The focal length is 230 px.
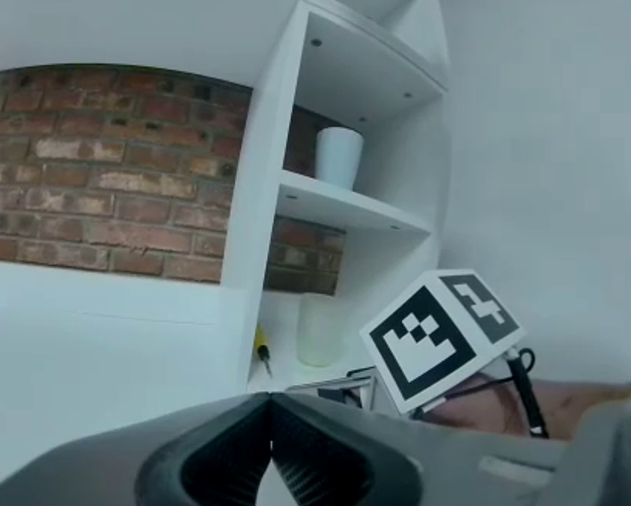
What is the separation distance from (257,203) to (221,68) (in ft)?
1.162

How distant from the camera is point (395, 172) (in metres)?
0.456

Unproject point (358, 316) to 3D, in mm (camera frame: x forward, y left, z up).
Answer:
(483, -92, -132)

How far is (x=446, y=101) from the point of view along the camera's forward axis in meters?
0.368

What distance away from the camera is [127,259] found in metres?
0.408

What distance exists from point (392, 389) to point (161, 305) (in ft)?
1.369

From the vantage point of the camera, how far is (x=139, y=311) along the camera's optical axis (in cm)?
35.3

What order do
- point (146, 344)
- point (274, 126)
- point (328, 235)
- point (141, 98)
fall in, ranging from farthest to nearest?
point (328, 235), point (141, 98), point (146, 344), point (274, 126)

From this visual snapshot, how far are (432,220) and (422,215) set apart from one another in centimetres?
2.1

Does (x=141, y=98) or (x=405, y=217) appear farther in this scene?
(x=141, y=98)

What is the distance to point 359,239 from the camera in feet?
1.699

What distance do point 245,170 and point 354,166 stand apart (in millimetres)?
178

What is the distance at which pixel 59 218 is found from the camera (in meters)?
0.323

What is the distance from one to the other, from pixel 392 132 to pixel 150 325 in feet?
1.995

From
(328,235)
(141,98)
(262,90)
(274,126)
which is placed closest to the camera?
(274,126)

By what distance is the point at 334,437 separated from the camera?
0.205 feet

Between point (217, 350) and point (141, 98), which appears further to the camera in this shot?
point (141, 98)

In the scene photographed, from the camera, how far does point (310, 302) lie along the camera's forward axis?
0.336 metres

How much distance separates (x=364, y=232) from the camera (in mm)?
506

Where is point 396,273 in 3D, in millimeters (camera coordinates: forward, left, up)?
(415, -145, -34)

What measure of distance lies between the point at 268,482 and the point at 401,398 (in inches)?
4.74

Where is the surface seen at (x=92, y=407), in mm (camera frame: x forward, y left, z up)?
(128, 206, -143)

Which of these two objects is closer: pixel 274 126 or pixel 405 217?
pixel 274 126
